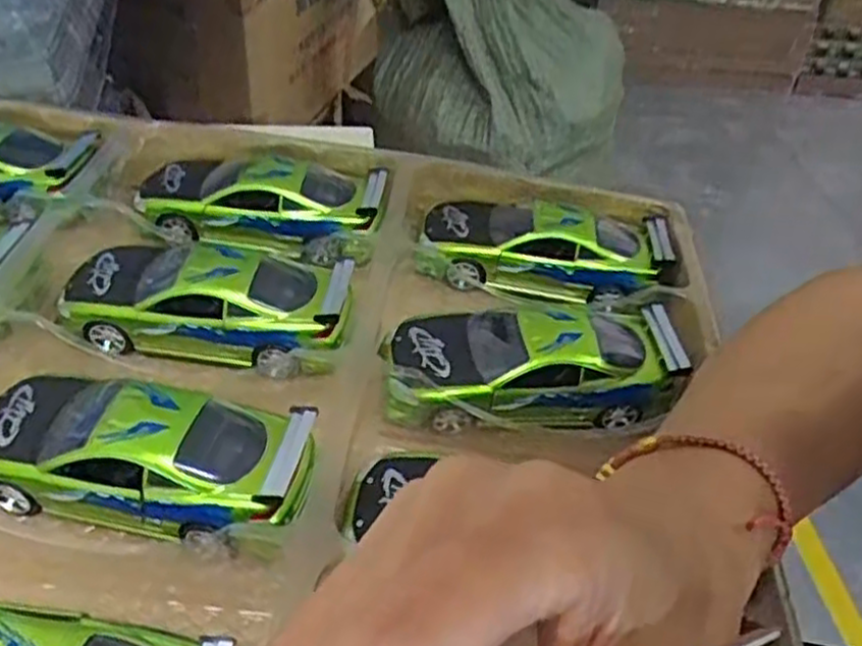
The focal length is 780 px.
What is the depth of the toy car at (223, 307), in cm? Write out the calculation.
Opposite edges: (61, 291), (348, 320)
Actual size ≈ 13.2 cm
Apparent size = √((348 − 61)² + (320 − 291)²) = 288 px
Distance from the camera = focal length × actual size ÷ apparent size = 780 × 13.2 ÷ 288 = 35.8 cm
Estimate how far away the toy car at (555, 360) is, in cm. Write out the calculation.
Opposite edges: (387, 370), (691, 366)
Actual size ≈ 13.7 cm
Apparent size = √((691 − 387)² + (370 − 366)²) = 304 px
Distance from the camera = focal length × actual size ÷ apparent size = 780 × 13.7 ÷ 304 = 35.2 cm
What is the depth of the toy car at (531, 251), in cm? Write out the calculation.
Opposite edges: (420, 233), (673, 264)
Actual size ≈ 13.7 cm
Apparent size = √((673 − 420)² + (264 − 233)²) = 255 px
Distance from the camera = focal length × actual size ÷ apparent size = 780 × 13.7 ÷ 255 = 41.9 cm
